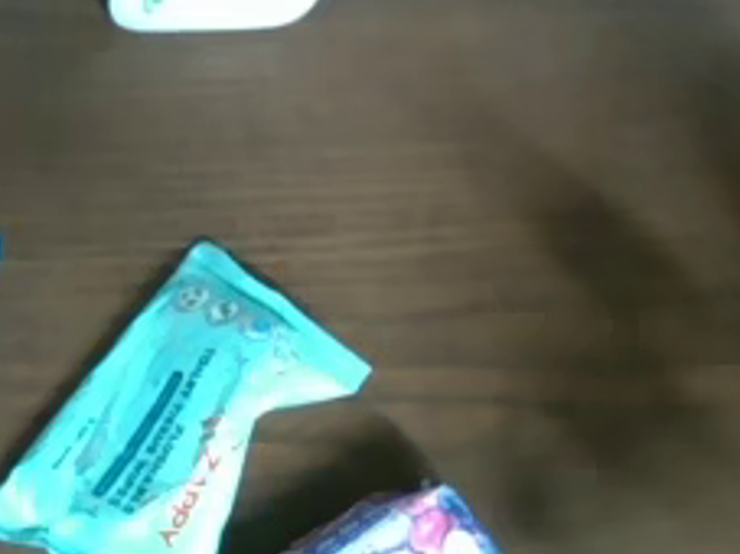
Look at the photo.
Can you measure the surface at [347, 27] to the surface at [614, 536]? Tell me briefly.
roughly 0.24 meters

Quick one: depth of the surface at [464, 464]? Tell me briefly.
Looks like 0.42 meters.

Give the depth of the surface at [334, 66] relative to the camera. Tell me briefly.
0.45 meters from the camera.

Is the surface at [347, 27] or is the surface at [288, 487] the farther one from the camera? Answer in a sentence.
The farther one is the surface at [347, 27].

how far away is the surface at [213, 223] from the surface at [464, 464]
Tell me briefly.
0.13 meters or so.

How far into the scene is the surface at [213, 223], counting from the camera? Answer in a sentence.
The camera is 0.41 meters from the surface at [213, 223].

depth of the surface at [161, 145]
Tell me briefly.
About 0.41 meters.

